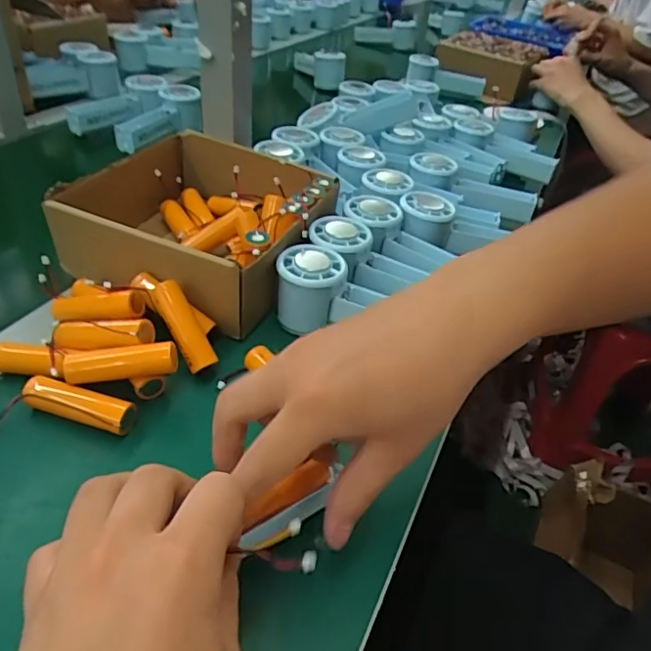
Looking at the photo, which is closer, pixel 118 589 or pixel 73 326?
pixel 118 589

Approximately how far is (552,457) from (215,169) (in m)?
1.23

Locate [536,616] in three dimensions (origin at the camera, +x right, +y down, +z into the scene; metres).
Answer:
(0.182, 0.252, 0.472)

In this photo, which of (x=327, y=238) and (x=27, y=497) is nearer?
(x=27, y=497)

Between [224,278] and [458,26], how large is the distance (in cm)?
157.3

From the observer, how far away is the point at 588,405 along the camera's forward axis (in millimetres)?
1388

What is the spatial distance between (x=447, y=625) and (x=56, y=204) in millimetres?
485

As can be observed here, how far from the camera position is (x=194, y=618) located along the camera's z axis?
19.1cm

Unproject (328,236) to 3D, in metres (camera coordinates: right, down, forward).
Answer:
(0.003, -0.078, 0.476)

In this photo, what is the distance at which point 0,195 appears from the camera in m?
0.76

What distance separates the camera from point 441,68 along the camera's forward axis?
3.445ft

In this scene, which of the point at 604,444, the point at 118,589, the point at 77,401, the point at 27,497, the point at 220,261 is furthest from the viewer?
the point at 604,444

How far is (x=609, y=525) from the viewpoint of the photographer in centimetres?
114.2

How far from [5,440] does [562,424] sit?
4.417ft

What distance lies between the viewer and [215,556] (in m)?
0.21

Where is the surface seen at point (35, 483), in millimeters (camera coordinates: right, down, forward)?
(-176, 96, 331)

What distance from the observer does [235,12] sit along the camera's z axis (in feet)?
1.61

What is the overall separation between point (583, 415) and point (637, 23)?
0.89 m

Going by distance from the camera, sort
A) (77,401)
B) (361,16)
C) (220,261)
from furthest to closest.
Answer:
1. (361,16)
2. (220,261)
3. (77,401)

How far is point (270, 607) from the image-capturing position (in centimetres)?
28.3

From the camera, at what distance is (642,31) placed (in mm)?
1114

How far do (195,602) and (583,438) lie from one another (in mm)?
1416

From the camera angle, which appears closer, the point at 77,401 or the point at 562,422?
the point at 77,401
